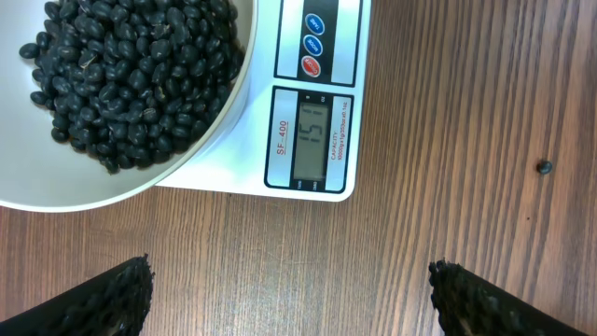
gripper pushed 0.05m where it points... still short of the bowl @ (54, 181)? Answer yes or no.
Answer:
yes
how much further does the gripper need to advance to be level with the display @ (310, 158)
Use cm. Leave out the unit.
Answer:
11.6
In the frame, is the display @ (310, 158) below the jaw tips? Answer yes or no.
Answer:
no
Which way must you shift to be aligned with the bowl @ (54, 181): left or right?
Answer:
left
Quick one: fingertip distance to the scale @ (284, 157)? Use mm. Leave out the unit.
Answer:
115
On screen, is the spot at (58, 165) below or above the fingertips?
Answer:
above
